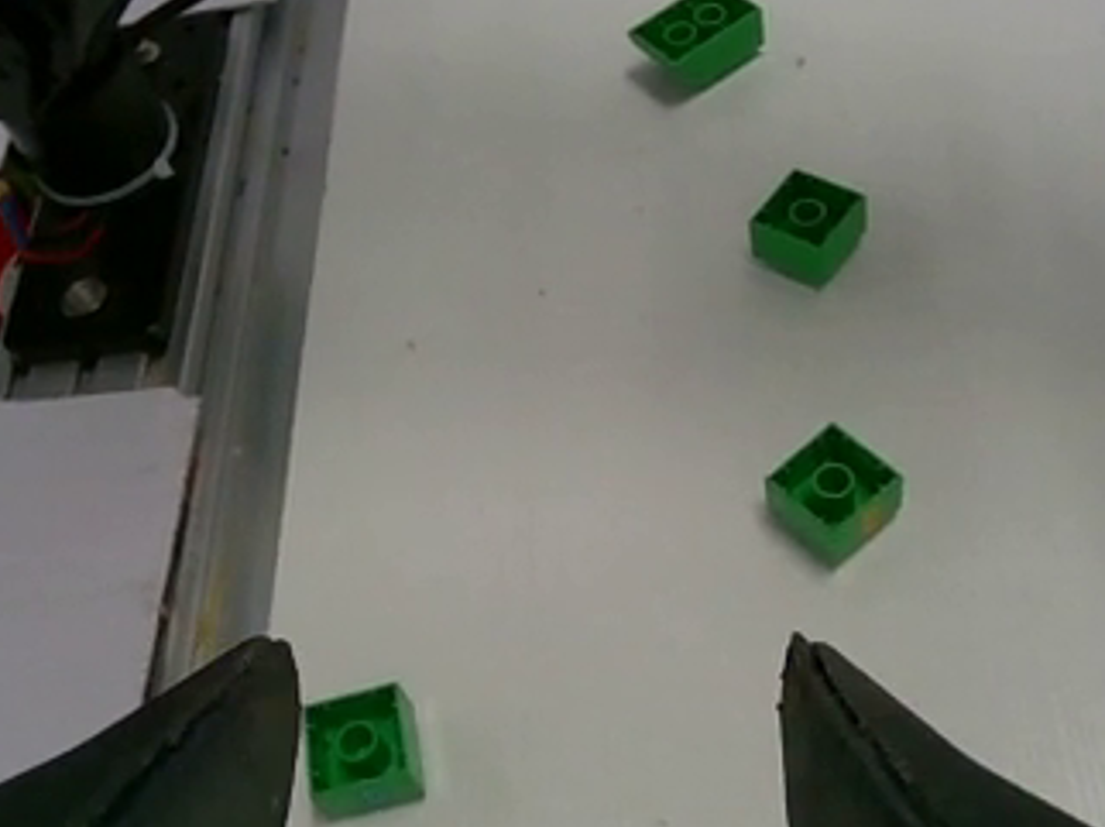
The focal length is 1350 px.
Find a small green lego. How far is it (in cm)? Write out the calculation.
Position in the image: (811, 228)
Endpoints: (786, 271), (830, 182)
Size in the image = sqrt((830 - 786)^2 + (271 - 182)^2) = 99 px
Physical size ≈ 3.9 cm
Distance = focal length * physical size / size in the image = 1350 * 3.9 / 99 = 53.2 cm
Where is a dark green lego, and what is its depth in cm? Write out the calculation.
Position in the image: (835, 495)
Endpoints: (793, 536), (873, 456)
Size in the image = sqrt((873 - 793)^2 + (536 - 456)^2) = 113 px
Physical size ≈ 3.7 cm
Distance = focal length * physical size / size in the image = 1350 * 3.7 / 113 = 44.2 cm
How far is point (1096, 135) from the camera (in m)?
0.518
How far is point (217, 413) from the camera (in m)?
0.524
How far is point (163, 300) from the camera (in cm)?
54.5
